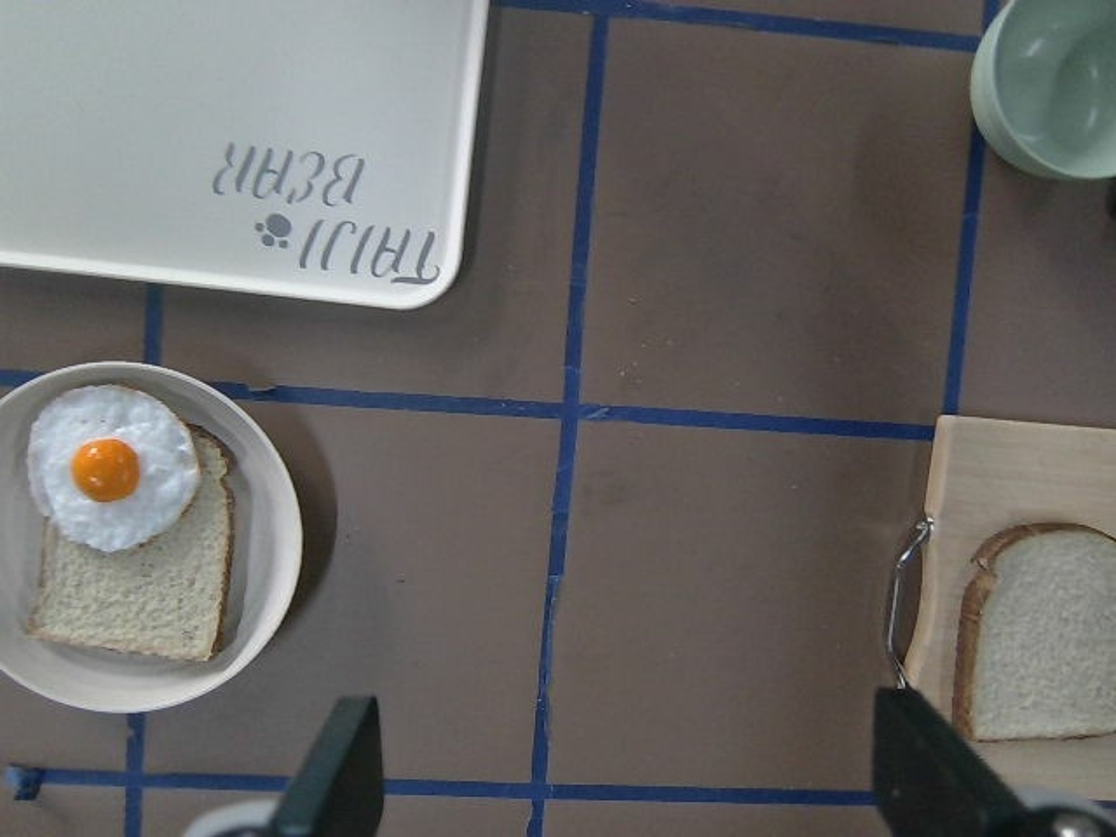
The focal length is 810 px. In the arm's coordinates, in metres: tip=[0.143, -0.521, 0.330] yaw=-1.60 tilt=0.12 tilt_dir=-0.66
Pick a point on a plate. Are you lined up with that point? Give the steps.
Plate: at (88, 679)
Spot straight below the gripper: (546, 506)
Gap right in the picture: about -0.264 m
Gap up in the picture: about -0.089 m
Picture right, in the arm's axes = (cos(yaw), sin(yaw)) = (cos(-1.60), sin(-1.60)) = (-0.029, -1.000)
Picture up, in the arm's axes = (-sin(yaw), cos(yaw)) = (1.000, -0.029)
Move = gap right * picture right + gap up * picture up = -0.264 * (-0.029, -1.000) + (-0.089) * (1.000, -0.029) = (-0.081, 0.267) m
New position = tip + move = (0.143, -0.521) + (-0.081, 0.267) = (0.062, -0.254) m
Distance to move = sqrt((-0.081)^2 + 0.267^2) = 0.279 m
Lined up (within 0.02 m)? 0.279 >= 0.02, so no
